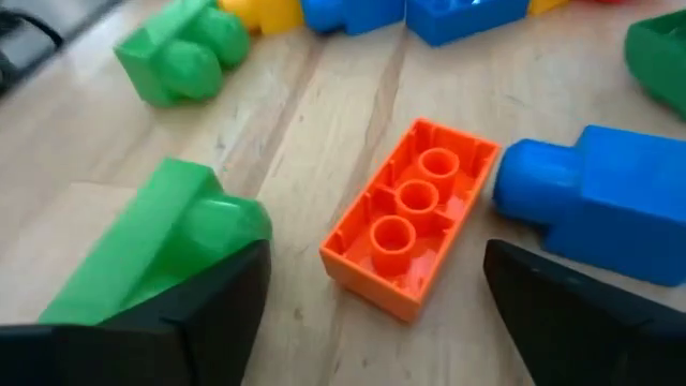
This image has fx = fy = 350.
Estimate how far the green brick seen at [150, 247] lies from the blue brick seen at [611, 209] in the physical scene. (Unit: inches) Roughly 5.0 in.
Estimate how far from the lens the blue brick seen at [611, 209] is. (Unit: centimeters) I'd say 9.4 cm.
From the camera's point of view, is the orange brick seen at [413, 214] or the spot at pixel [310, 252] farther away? The spot at pixel [310, 252], it's more distant.
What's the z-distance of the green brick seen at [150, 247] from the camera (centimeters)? The green brick seen at [150, 247] sits about 9.6 cm away.
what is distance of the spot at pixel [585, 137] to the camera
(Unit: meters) Approximately 0.108 m.
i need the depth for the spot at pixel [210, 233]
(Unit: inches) Somewhere near 4.1 in.
